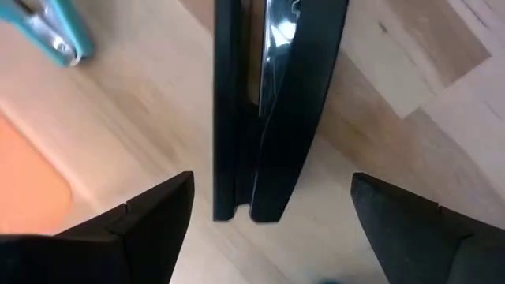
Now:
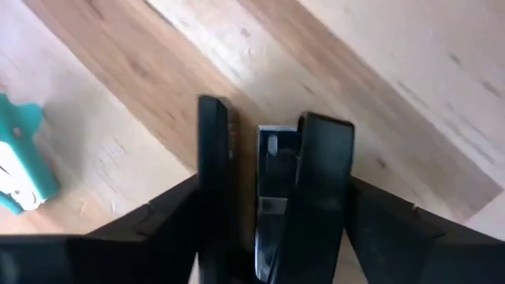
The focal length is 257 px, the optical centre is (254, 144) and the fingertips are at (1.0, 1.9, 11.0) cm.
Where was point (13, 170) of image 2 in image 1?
[57, 24]
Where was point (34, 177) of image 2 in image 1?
[74, 32]
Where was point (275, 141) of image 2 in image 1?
out of view
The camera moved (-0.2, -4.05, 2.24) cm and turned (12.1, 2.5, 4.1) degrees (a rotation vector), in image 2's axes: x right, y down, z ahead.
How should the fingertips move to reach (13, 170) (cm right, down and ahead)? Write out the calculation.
Same point in image 1: (57, 24)
Lens distortion: small
With the camera's turn undone = (57, 24) rotated by (-12.1, -2.5, -4.1) degrees = (47, 96)
Parallax in y = 96 - 170 = -74 px
Pixels from centre = 96 - 144 = -48 px
Depth = (focal length * move down - pixels from centre * move ahead) / parallax = (257 * (-4.05) - (-48) * 2.24) / (-74) = (-1040.85 - (-107.52)) / (-74) = -933.33 / (-74) = 12.6 cm
Right of the camera ~ -12.0 cm
Down from the camera ~ 1.3 cm
From the fingertips = (right, down, depth) - fingertips = (-12.0, 1.3, 12.6) - (1.0, 1.9, 11.0) = (-13.0, -0.6, 1.6) cm
Would the fingertips close on that exact spot? no
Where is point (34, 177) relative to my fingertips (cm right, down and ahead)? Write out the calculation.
Same point in image 1: (74, 32)
Lens distortion: small
With the camera's turn undone = (74, 32) rotated by (-12.1, -2.5, -4.1) degrees = (63, 102)
Parallax in y = 102 - 177 = -75 px
Pixels from centre = 102 - 144 = -42 px
Depth = (focal length * move down - pixels from centre * move ahead) / parallax = (257 * (-4.05) - (-42) * 2.24) / (-75) = (-1040.85 - (-94.08)) / (-75) = -946.77 / (-75) = 12.6 cm
Right of the camera ~ -11.0 cm
Down from the camera ~ 1.7 cm
From the fingertips = (right, down, depth) - fingertips = (-11.0, 1.7, 12.6) - (1.0, 1.9, 11.0) = (-12.0, -0.2, 1.6) cm
Would the fingertips close on that exact spot? no
